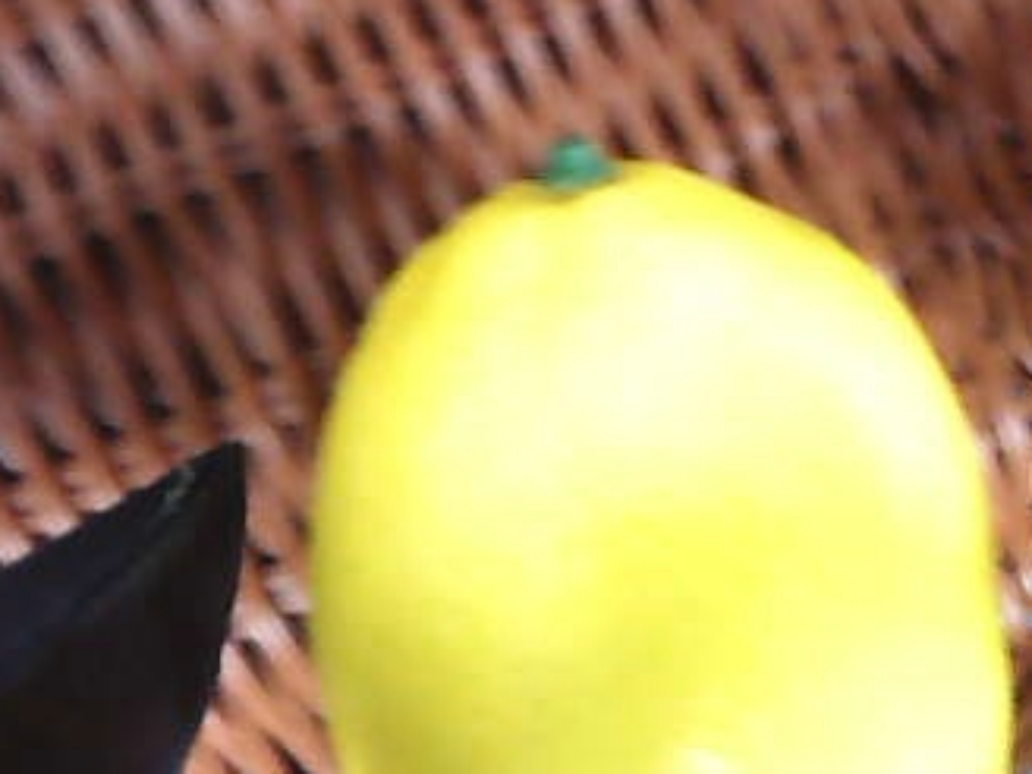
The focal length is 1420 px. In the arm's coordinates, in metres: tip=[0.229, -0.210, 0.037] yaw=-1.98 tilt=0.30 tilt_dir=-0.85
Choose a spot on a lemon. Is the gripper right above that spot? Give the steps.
Lemon: at (659, 602)
Going straight down, the gripper lands at: (645, 485)
Offset right in the picture ≈ -0.004 m
Offset up in the picture ≈ 0.001 m
Picture right, in the arm's axes = (cos(yaw), sin(yaw)) = (cos(-1.98), sin(-1.98)) = (-0.398, -0.917)
Picture up, in the arm's axes = (-sin(yaw), cos(yaw)) = (0.917, -0.398)
Move = offset right × picture right + offset up × picture up = -0.004 × (-0.398, -0.917) + 0.001 × (0.917, -0.398) = (0.003, 0.003) m
New position = tip + move = (0.229, -0.210) + (0.003, 0.003) = (0.232, -0.207) m
Distance to move = √(0.003² + 0.003²) = 0.004 m
Lined up (within 0.02 m)? 0.004 < 0.02, so yes
